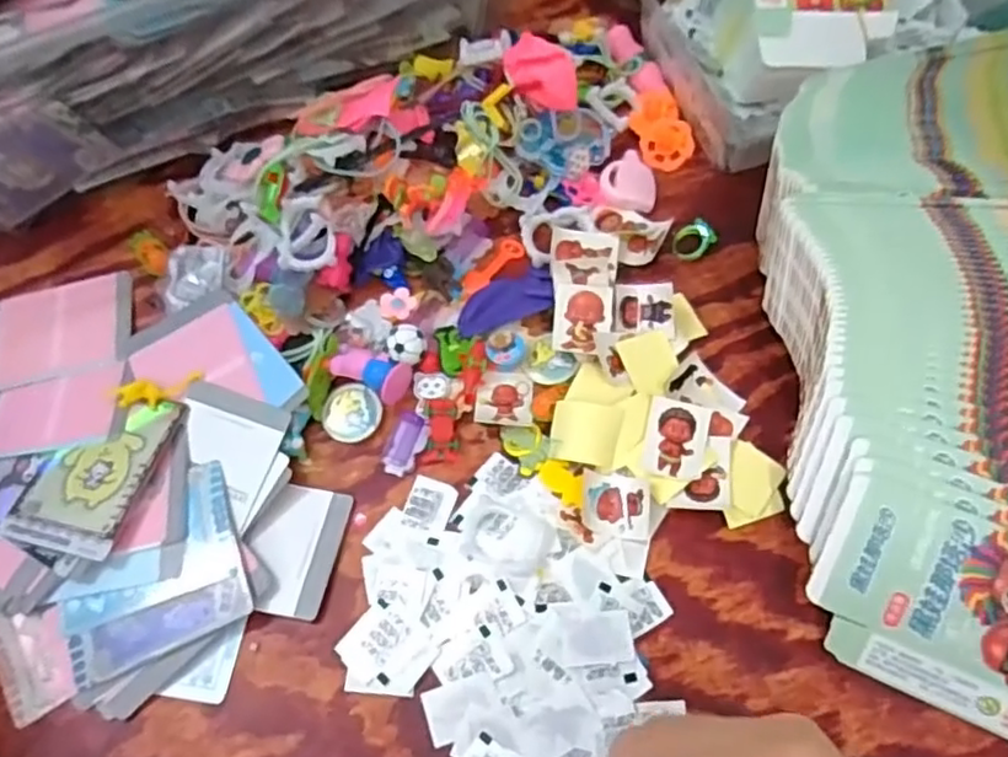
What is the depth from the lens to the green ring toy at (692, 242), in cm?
44.3
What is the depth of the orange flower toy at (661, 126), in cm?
47.8
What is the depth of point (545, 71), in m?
0.443
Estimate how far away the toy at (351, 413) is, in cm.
40.7
